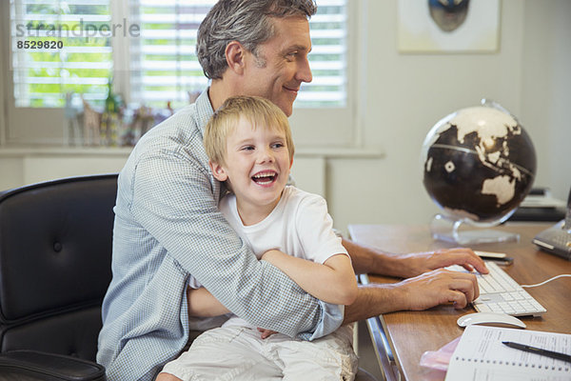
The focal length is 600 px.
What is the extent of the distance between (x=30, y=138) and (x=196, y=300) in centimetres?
274

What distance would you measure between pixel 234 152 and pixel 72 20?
8.78 ft

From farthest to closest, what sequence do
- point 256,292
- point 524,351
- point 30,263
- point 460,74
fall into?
point 460,74 > point 30,263 > point 256,292 > point 524,351

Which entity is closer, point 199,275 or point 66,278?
point 199,275

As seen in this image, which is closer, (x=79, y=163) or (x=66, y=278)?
(x=66, y=278)

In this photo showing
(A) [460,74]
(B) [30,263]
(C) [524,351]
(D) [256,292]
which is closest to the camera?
(C) [524,351]

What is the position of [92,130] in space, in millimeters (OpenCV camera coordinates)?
(-1139, -357, 3529)

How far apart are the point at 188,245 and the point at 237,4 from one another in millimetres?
629

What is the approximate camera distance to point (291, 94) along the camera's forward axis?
1.60 meters

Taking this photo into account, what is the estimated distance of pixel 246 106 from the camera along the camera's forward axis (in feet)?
4.17

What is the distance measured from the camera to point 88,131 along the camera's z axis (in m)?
3.52

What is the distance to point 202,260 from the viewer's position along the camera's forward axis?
1.18m

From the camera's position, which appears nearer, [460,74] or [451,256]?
[451,256]

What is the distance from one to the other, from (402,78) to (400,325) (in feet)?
7.84

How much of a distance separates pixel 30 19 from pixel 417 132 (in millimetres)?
2350

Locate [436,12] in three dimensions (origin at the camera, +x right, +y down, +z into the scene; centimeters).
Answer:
(84, -98, 331)

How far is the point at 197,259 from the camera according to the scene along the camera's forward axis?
46.8 inches

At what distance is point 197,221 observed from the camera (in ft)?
3.92

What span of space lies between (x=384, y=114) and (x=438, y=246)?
5.50 ft

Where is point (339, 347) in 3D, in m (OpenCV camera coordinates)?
(0.11, 0.33, 1.26)

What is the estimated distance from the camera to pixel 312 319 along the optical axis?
3.93 ft

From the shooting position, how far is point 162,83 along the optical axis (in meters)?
3.53

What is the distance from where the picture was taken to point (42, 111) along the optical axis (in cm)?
356
